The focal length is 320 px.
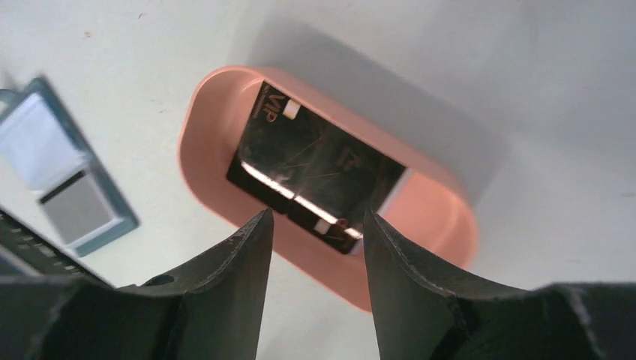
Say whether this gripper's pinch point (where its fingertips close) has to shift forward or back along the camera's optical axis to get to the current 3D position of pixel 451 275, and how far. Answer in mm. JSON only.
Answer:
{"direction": "back", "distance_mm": 72}

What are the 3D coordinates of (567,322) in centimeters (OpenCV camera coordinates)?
(2.5, 1.4, 3.2)

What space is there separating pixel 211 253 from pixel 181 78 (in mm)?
195

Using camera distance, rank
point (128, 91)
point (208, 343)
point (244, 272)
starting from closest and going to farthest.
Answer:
point (208, 343)
point (244, 272)
point (128, 91)

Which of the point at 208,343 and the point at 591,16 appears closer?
the point at 208,343

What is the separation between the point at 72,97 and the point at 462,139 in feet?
1.060

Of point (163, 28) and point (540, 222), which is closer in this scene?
point (540, 222)

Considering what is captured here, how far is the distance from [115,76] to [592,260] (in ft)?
1.206

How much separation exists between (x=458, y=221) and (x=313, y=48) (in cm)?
14.6

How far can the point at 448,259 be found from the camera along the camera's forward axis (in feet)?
0.705

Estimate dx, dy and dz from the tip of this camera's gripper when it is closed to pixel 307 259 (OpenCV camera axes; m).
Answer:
(-0.008, 0.038, 0.075)

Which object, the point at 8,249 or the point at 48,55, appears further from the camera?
the point at 8,249

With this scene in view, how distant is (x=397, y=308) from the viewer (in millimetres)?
85

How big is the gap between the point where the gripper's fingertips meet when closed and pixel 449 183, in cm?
8.8

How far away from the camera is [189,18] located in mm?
227

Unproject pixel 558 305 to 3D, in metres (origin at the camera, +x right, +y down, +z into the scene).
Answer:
(0.025, 0.013, 0.033)

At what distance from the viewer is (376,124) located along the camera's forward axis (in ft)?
0.693

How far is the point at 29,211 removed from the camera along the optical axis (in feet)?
1.175

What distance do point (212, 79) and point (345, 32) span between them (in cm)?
8.6

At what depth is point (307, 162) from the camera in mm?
225

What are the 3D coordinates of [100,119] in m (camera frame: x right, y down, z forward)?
(-0.195, -0.053, 0.282)

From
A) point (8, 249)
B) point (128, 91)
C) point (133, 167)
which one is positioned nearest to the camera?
point (128, 91)

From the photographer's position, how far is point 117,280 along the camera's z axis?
349 mm

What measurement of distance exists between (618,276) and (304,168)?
0.207 m

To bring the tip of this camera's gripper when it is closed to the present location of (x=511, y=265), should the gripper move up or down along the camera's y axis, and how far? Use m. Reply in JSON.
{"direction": "down", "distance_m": 0.040}

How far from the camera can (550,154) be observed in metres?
0.186

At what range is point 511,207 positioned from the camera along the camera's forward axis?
20.2cm
